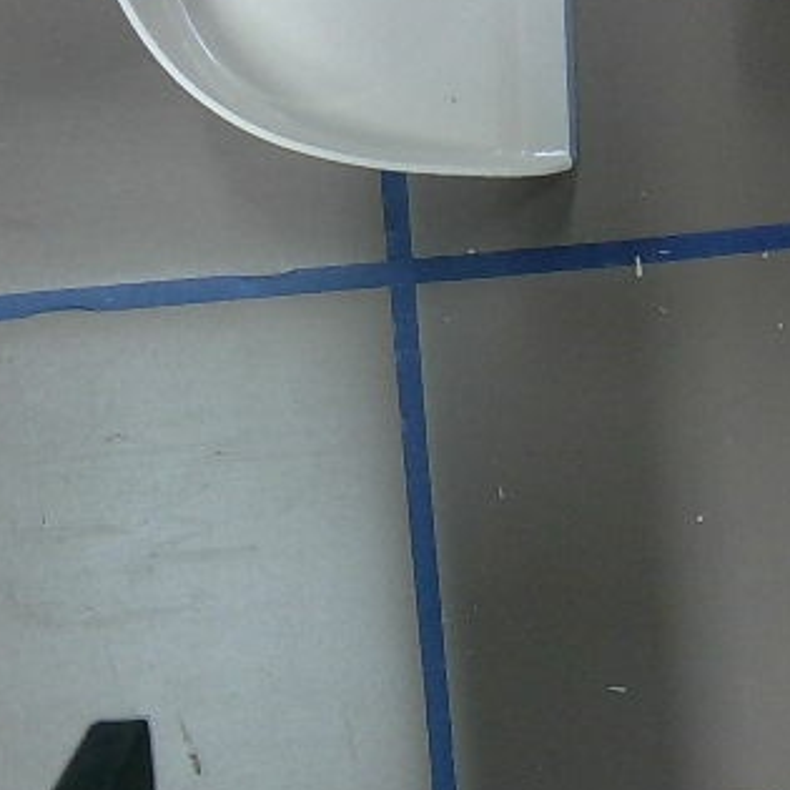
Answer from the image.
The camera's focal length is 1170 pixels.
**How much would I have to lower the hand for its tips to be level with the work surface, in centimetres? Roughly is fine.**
Approx. 31 cm

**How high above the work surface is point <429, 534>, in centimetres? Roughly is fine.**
Approx. 0 cm

